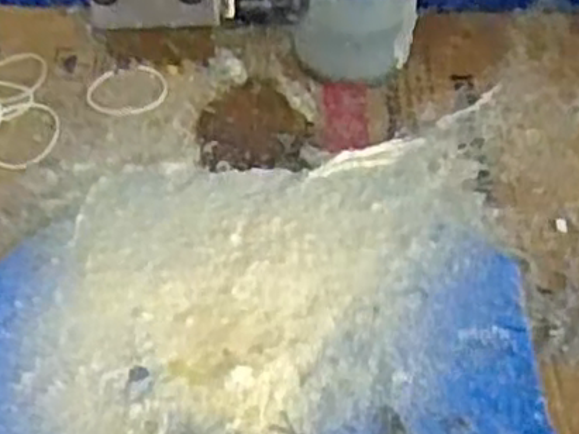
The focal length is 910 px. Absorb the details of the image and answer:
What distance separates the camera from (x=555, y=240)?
20.78 inches

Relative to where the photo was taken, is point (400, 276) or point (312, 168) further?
point (312, 168)

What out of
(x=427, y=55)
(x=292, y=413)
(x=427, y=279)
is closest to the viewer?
(x=292, y=413)

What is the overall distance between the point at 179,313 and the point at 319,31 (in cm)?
20.3

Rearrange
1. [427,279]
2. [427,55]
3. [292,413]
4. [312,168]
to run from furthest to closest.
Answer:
[427,55]
[312,168]
[427,279]
[292,413]

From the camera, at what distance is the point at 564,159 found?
0.567 metres

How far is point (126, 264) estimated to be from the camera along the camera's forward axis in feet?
1.658

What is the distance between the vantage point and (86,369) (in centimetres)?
46.9

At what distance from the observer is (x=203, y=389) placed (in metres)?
0.463

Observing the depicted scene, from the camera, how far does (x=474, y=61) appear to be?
62.5cm

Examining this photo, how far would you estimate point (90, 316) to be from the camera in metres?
0.487

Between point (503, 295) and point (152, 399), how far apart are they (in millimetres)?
195

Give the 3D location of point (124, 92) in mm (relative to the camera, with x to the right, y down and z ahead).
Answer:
(-109, -82, 606)

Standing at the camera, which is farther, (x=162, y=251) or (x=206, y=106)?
(x=206, y=106)

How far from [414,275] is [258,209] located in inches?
3.98

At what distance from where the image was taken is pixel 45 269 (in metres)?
0.507

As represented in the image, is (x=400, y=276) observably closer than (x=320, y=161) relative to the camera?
Yes

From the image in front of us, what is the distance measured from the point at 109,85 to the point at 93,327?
0.639 feet

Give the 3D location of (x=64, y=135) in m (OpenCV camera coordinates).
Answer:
(-0.142, -0.051, 0.580)

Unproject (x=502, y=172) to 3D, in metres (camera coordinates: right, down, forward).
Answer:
(0.132, -0.028, 0.562)

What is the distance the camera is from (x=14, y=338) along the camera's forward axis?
480 millimetres

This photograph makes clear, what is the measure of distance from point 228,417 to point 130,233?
131mm

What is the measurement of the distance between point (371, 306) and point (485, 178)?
4.91 inches
